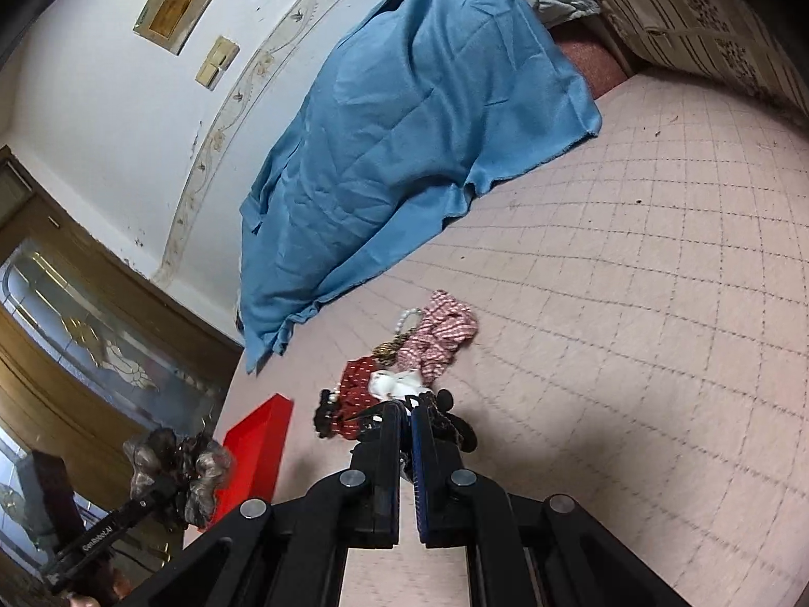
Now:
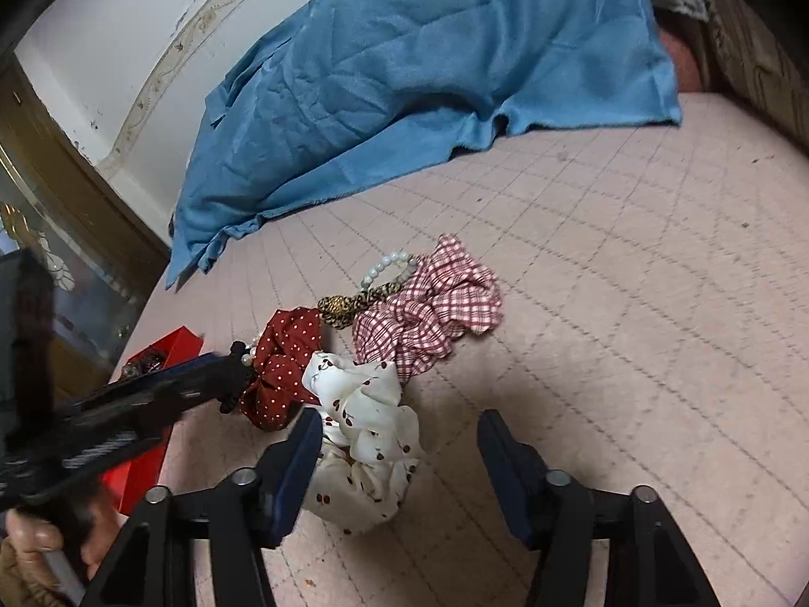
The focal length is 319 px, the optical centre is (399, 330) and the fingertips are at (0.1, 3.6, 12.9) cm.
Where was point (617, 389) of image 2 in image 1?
[543, 351]
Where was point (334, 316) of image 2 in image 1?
[385, 357]
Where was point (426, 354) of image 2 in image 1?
[437, 362]
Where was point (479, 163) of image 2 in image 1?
[461, 227]
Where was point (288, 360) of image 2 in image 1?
[361, 388]
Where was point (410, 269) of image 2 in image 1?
[420, 317]
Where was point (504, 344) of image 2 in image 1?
[479, 345]
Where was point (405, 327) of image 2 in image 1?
[423, 350]
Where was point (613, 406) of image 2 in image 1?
[541, 360]
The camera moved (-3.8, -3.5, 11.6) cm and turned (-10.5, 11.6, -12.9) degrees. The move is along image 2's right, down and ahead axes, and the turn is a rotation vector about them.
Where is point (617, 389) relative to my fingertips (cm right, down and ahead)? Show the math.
In image 1: (543, 351)
Lens distortion: too large to triangulate
Depth ≈ 11.4 cm
Right of the camera ≈ 9.6 cm
Down from the camera ≈ 2.6 cm
From the fingertips = (right, down, depth) - fingertips = (9.6, 2.6, 11.4) - (0.1, 3.6, 12.9) = (9.5, -1.0, -1.5) cm
Between the fingers? no
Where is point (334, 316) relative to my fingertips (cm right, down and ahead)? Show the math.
In image 1: (385, 357)
Lens distortion: small
Corrected for the turn = (385, 357) rotated by (10.5, -11.6, 12.9) degrees = (320, 287)
Shift in y = 287 - 316 = -29 px
Pixels from centre = 287 - 330 = -43 px
Depth = (focal length × move down - pixels from centre × move ahead) / shift = (319 × (-3.5) - (-43) × 11.6) / (-29) = (-1116.5 - (-498.8)) / (-29) = -617.7 / (-29) = 21.3 cm
Right of the camera = (x - centre x) × depth / focal length = (334 - 399) × 21.3 / 319 = -4.3 cm
Down from the camera = (y - centre y) × depth / focal length = (316 - 330) × 21.3 / 319 = -0.9 cm
From the fingertips = (right, down, depth) - fingertips = (-4.3, -0.9, 21.3) - (0.1, 3.6, 12.9) = (-4.4, -4.5, 8.4) cm
Between the fingers? no
